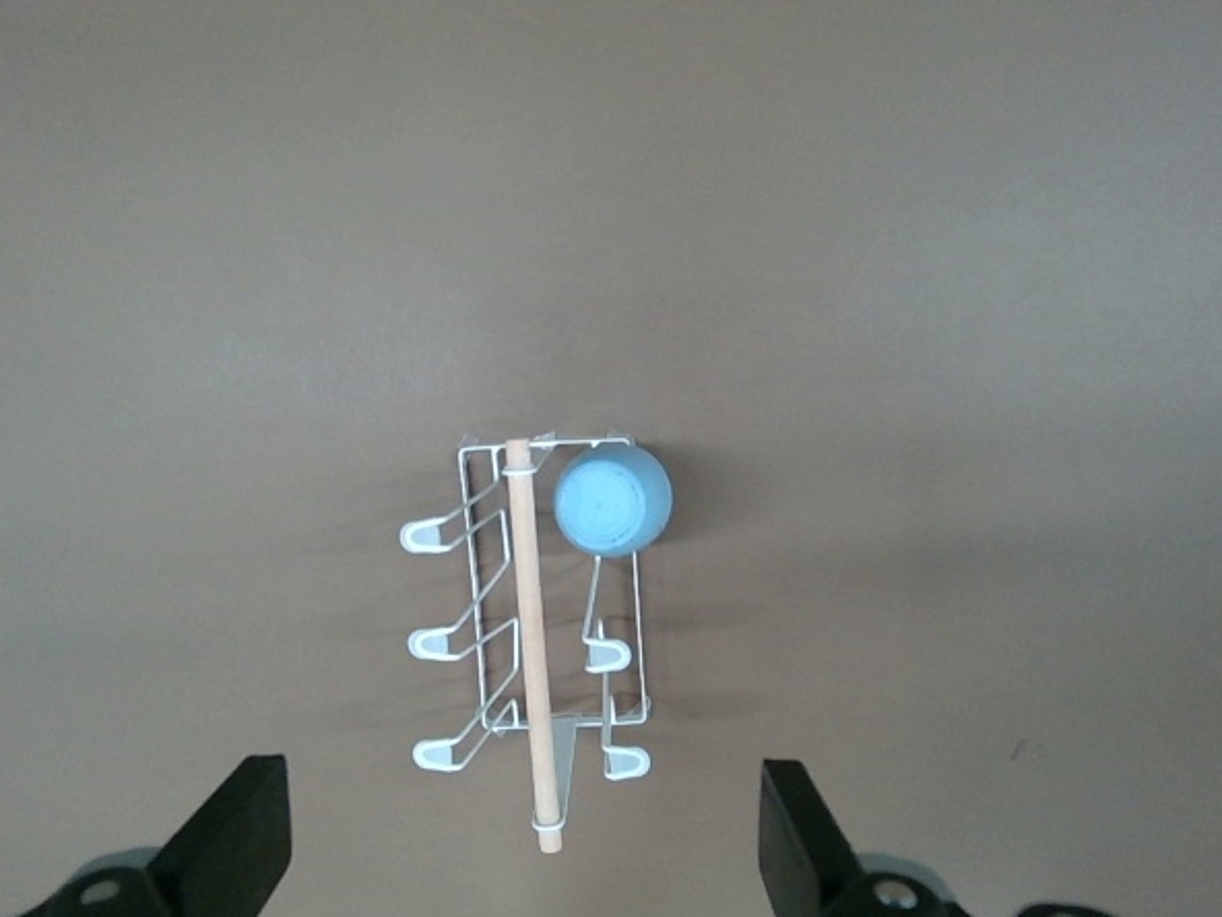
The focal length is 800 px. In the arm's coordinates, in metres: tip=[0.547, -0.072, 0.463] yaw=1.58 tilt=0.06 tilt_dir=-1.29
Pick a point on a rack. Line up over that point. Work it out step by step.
Rack: at (529, 630)
Where the gripper would land: (590, 554)
Gap right in the picture ~ -0.035 m
Gap up in the picture ~ -0.041 m
Picture right, in the arm's axes = (cos(yaw), sin(yaw)) = (cos(1.58), sin(1.58)) = (-0.009, 1.000)
Picture up, in the arm's axes = (-sin(yaw), cos(yaw)) = (-1.000, -0.009)
Move = gap right * picture right + gap up * picture up = -0.035 * (-0.009, 1.000) + (-0.041) * (-1.000, -0.009) = (0.041, -0.035) m
New position = tip + move = (0.547, -0.072) + (0.041, -0.035) = (0.588, -0.107) m
Length of the move = sqrt(0.041**2 + (-0.035)**2) = 0.054 m
Lined up before moving (within 0.02 m)? 0.054 >= 0.02, so no
